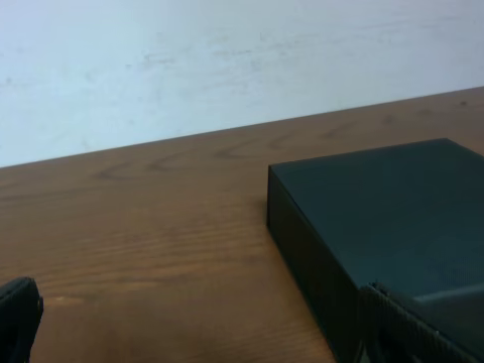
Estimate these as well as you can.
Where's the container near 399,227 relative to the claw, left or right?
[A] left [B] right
B
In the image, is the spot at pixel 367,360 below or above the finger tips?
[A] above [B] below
B
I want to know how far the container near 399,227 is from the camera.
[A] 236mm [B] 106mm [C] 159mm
A
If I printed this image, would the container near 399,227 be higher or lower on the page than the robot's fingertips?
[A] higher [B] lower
A
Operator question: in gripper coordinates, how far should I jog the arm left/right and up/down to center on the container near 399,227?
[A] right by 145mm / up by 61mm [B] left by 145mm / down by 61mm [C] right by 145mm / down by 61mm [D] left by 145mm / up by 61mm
C
